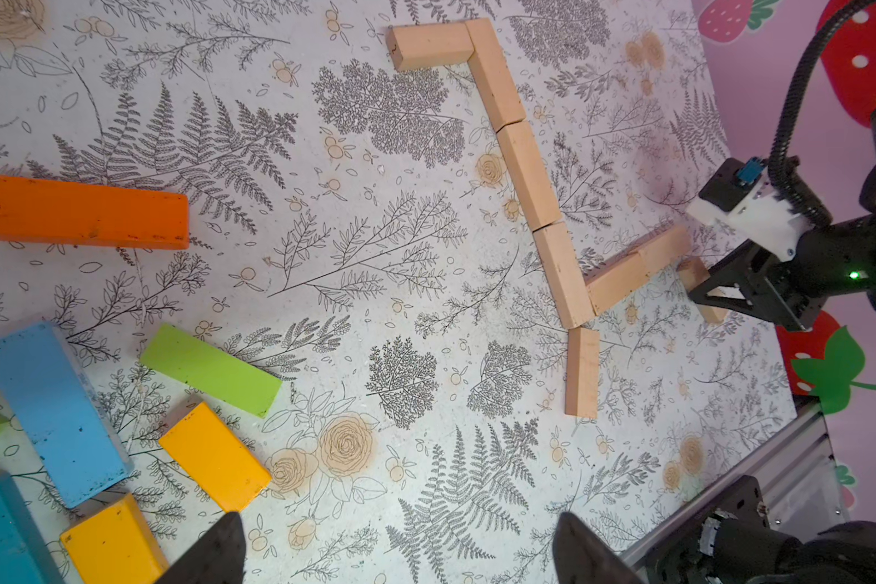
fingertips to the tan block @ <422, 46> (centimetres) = 32.5
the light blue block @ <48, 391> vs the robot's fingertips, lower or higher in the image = higher
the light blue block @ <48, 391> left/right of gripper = left
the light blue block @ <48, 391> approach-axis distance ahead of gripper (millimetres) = 89
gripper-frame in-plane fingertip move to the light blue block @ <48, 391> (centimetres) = 17.9 to the left and 2.9 down
